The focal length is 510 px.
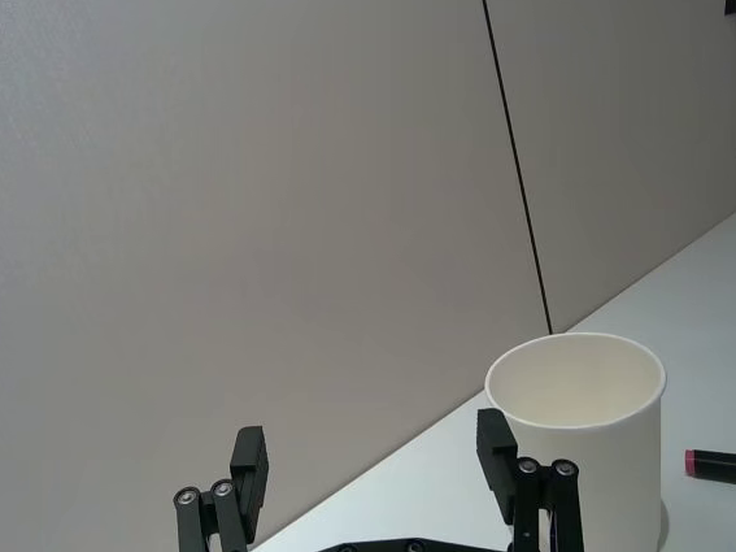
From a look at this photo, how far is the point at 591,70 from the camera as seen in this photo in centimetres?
50.2

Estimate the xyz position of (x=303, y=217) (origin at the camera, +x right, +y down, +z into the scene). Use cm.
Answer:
(-4.6, -4.2, 36.1)

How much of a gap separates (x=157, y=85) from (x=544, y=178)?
34.8 cm

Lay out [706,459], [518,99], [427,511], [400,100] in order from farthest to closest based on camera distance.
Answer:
[518,99] > [400,100] > [427,511] > [706,459]

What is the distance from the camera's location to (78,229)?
0.287m

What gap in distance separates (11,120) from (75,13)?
0.069 m

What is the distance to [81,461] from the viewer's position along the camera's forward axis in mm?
304

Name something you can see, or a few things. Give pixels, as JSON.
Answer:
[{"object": "cup", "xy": [579, 460]}]

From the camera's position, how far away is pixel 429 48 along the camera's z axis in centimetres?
40.0

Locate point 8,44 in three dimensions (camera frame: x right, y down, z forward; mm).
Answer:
(-189, -122, 258)

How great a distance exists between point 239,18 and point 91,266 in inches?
7.11

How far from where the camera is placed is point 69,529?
0.305 meters

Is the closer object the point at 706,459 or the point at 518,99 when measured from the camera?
the point at 706,459

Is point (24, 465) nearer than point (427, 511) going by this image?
Yes

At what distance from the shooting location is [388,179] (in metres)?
0.395

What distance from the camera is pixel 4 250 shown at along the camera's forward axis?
269 millimetres

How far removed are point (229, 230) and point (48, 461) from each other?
17.4cm

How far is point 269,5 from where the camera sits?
1.081 feet
